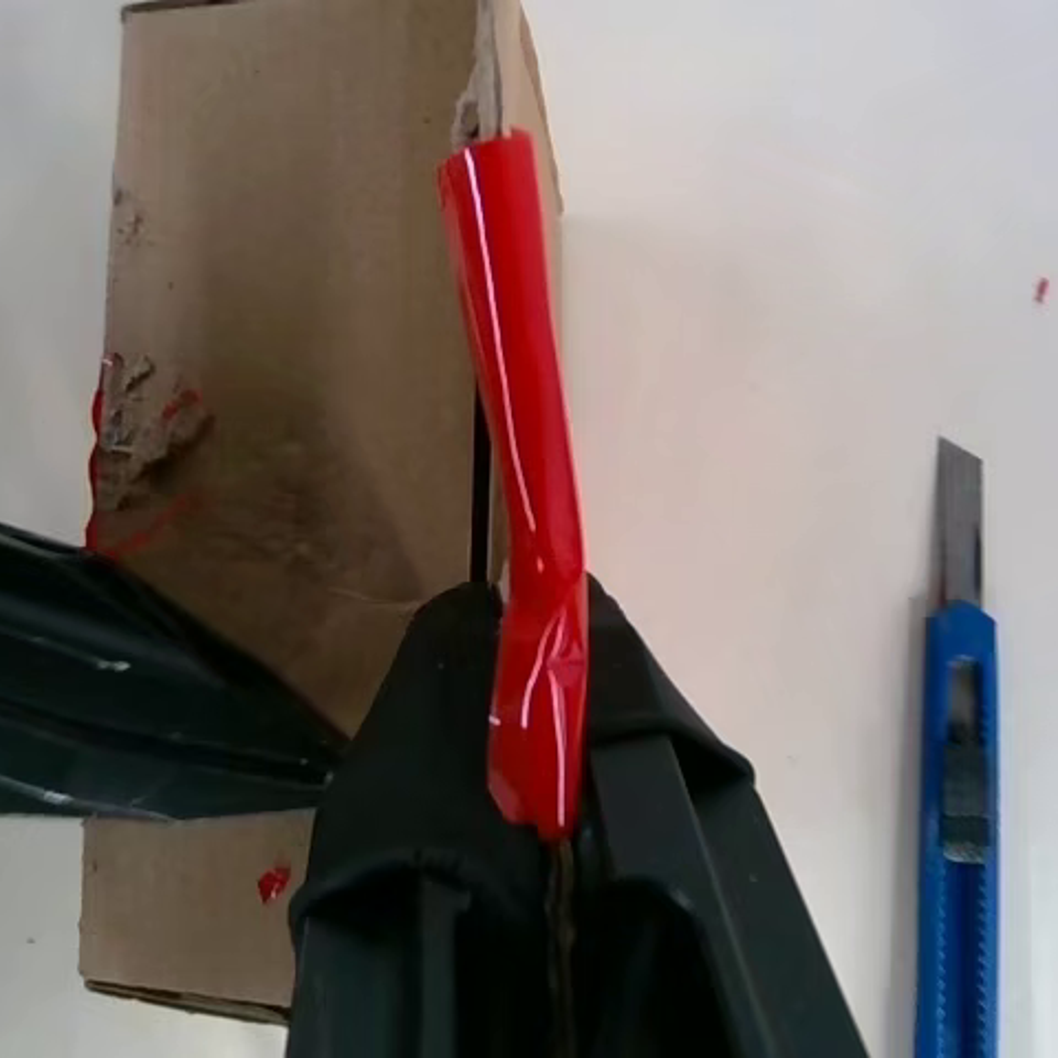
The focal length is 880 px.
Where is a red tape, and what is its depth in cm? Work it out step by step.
Pixel: (516, 532)
Edges: (494, 137), (551, 840)
Apparent span = √((551 − 494)² + (840 − 137)²) = 705 px
True span ≈ 5.0 cm
Distance from the camera = focal length × true span ÷ apparent span = 880 × 5.0 ÷ 705 = 6.2 cm
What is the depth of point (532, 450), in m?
0.064
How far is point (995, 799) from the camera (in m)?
0.181
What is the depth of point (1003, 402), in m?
0.202
